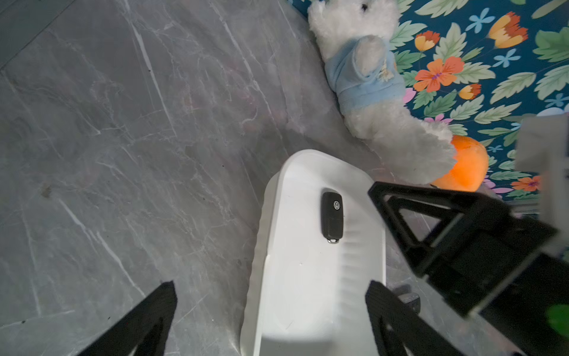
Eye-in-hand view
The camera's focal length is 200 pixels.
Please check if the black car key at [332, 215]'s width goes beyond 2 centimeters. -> Yes
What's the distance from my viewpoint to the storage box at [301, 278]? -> 26.2 centimeters, roughly.
